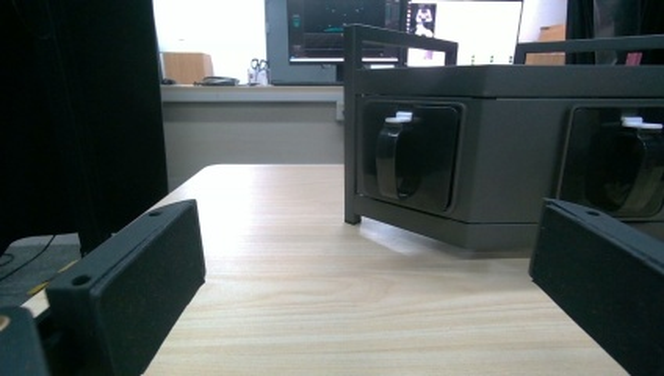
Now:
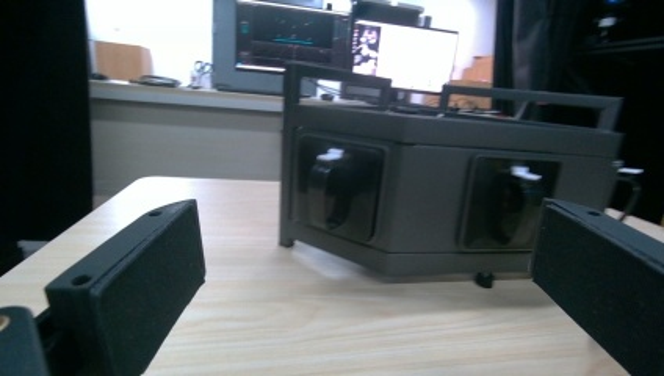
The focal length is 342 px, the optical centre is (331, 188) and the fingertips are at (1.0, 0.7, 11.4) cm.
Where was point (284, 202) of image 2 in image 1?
[348, 178]
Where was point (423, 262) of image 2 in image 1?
[508, 234]
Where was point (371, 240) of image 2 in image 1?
[448, 210]
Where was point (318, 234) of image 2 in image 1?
[387, 207]
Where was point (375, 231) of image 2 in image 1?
[452, 199]
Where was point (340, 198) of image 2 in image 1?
[411, 166]
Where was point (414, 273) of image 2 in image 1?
[498, 247]
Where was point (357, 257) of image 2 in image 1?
[432, 231]
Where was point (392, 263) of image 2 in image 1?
[473, 236]
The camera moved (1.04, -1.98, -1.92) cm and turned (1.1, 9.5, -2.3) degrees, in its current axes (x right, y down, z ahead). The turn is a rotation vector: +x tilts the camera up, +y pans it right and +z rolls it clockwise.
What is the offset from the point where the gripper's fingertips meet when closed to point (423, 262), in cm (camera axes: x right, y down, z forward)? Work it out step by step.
Same point in image 1: (508, 234)
Lens distortion: small
Without the rotation = (508, 234) rotated by (-1.1, -9.5, 2.3) degrees = (440, 243)
Disparity in y = 243 - 262 = -19 px
Pixels from centre = 243 - 188 = 55 px
Depth = (focal length * move down - pixels from centre * move ahead) / disparity = (342 * (-1.98) - 55 * (-1.92)) / (-19) = (-677.16 - (-105.6)) / (-19) = -571.56 / (-19) = 30.1 cm
Right of the camera = (x - centre x) * depth / focal length = (423 - 331) * 30.1 / 342 = 8.1 cm
Down from the camera = (y - centre y) * depth / focal length = (262 - 188) * 30.1 / 342 = 6.5 cm
Offset = (right, down, depth) - fingertips = (8.1, 6.5, 30.1) - (1.0, 0.7, 11.4) = (7.1, 5.8, 18.7) cm
Is that point where the fingertips would close? no
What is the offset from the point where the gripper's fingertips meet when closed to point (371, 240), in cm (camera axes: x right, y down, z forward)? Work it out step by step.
Same point in image 1: (448, 210)
Lens distortion: small
Without the rotation = (448, 210) rotated by (-1.1, -9.5, 2.3) degrees = (387, 219)
Disparity in y = 219 - 240 = -21 px
Pixels from centre = 219 - 188 = 31 px
Depth = (focal length * move down - pixels from centre * move ahead) / disparity = (342 * (-1.98) - 31 * (-1.92)) / (-21) = (-677.16 - (-59.52)) / (-21) = -617.64 / (-21) = 29.4 cm
Right of the camera = (x - centre x) * depth / focal length = (371 - 331) * 29.4 / 342 = 3.4 cm
Down from the camera = (y - centre y) * depth / focal length = (240 - 188) * 29.4 / 342 = 4.5 cm
Offset = (right, down, depth) - fingertips = (3.4, 4.5, 29.4) - (1.0, 0.7, 11.4) = (2.4, 3.8, 18.0) cm
Is that point where the fingertips would close? no
